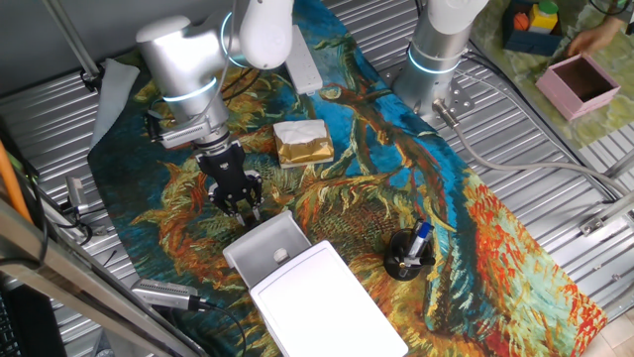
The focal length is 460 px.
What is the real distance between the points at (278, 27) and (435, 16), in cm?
37.7
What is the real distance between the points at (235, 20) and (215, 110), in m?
0.17
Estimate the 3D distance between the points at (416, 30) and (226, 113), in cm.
48.6
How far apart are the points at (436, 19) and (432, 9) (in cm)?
2.5
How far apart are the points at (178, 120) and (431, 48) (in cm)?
57.2
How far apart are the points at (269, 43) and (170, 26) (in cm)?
16.3
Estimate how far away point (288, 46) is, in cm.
76.8
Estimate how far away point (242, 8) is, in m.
0.74
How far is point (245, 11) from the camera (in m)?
0.73
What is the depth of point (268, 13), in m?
0.73
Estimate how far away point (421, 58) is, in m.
1.06
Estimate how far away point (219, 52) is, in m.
0.79
